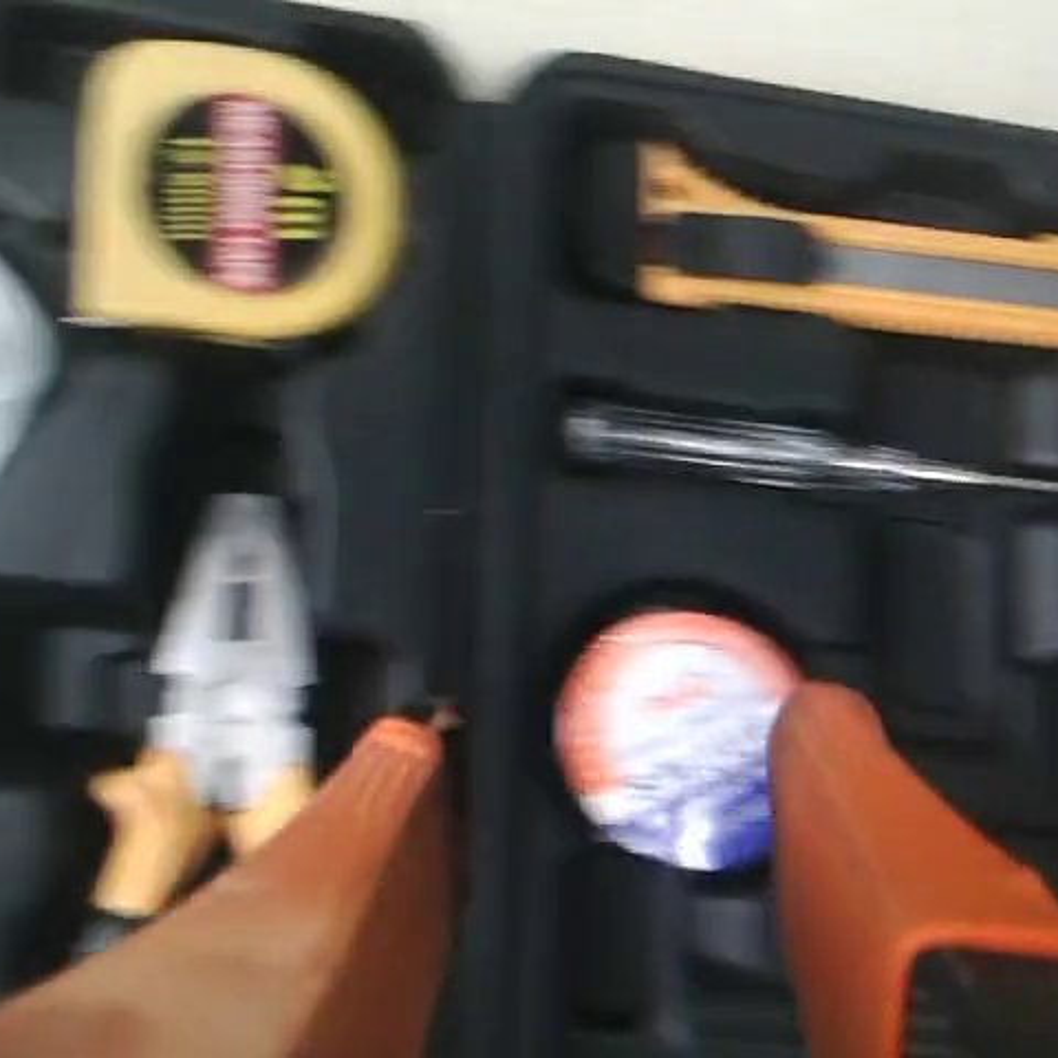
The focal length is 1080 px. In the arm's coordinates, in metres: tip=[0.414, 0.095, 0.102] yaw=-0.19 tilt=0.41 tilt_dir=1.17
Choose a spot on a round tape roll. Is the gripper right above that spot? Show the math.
Round tape roll: pixel (671, 699)
Going straight down, the gripper lands at: (579, 670)
Gap right in the picture ≈ 0.017 m
Gap up in the picture ≈ -0.005 m
Picture right, in the arm's axes = (cos(yaw), sin(yaw)) = (cos(-0.19), sin(-0.19)) = (0.982, -0.189)
Picture up, in the arm's axes = (-sin(yaw), cos(yaw)) = (0.189, 0.982)
Move = gap right * picture right + gap up * picture up = 0.017 * (0.982, -0.189) + (-0.005) * (0.189, 0.982) = (0.016, -0.008) m
Goal = tip + move = (0.414, 0.095) + (0.016, -0.008) = (0.430, 0.087) m
Length of the move = sqrt(0.016^2 + (-0.008)^2) = 0.018 m
Lined up (within 0.02 m)? 0.018 < 0.02, so yes
